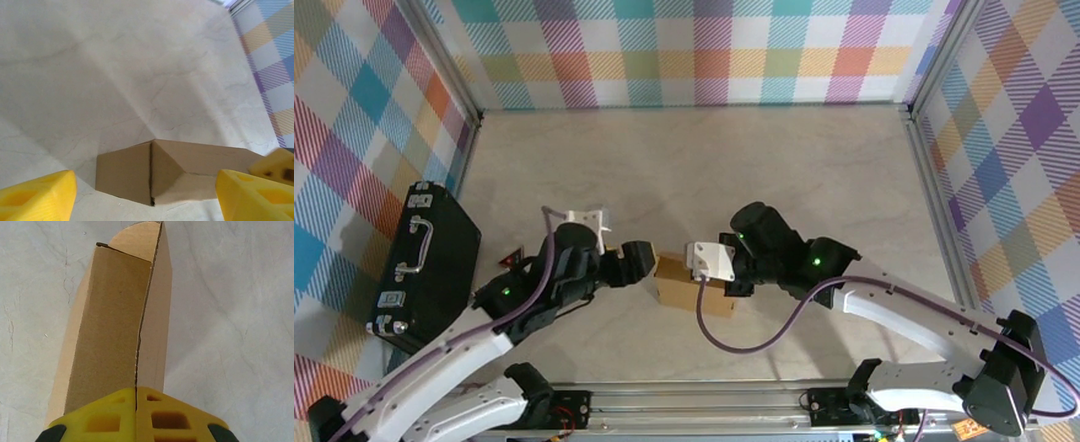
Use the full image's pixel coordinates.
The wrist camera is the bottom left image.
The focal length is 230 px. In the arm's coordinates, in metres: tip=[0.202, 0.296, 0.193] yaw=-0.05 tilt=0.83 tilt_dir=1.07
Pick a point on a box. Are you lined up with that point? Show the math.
Box: at (117, 326)
Where the gripper would land if lowered vertically: (105, 395)
Offset right in the picture ≈ 0.005 m
Offset up in the picture ≈ 0.039 m
Picture right, in the arm's axes = (cos(yaw), sin(yaw)) = (cos(-0.05), sin(-0.05)) = (0.999, -0.050)
Picture up, in the arm's axes = (-sin(yaw), cos(yaw)) = (0.050, 0.999)
Move = offset right * picture right + offset up * picture up = 0.005 * (0.999, -0.050) + 0.039 * (0.050, 0.999) = (0.007, 0.039) m
Target = tip + move = (0.202, 0.296) + (0.007, 0.039) = (0.209, 0.335) m
Length of the move = sqrt(0.007^2 + 0.039^2) = 0.040 m
Lined up (within 0.02 m)? 0.040 >= 0.02, so no
